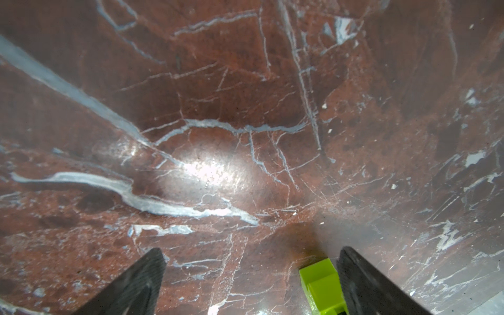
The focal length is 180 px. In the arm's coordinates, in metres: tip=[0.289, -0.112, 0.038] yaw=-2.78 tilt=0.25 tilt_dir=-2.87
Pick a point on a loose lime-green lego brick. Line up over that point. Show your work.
Loose lime-green lego brick: pixel (323, 286)
Where the gripper would land: (240, 215)
Error right in the image ≈ 0.067 m
Error up in the image ≈ -0.078 m
Image right, in the arm's axes = (cos(yaw), sin(yaw)) = (cos(-2.78), sin(-2.78)) = (-0.935, -0.354)
Image up, in the arm's axes = (-sin(yaw), cos(yaw)) = (0.354, -0.935)
Move = error right * image right + error up * image up = 0.067 * (-0.935, -0.354) + (-0.078) * (0.354, -0.935) = (-0.090, 0.049) m
Goal = tip + move = (0.289, -0.112) + (-0.090, 0.049) = (0.199, -0.063) m
Length of the move = sqrt((-0.090)^2 + 0.049^2) = 0.102 m
Lined up before the move (within 0.02 m)? 0.102 >= 0.02, so no
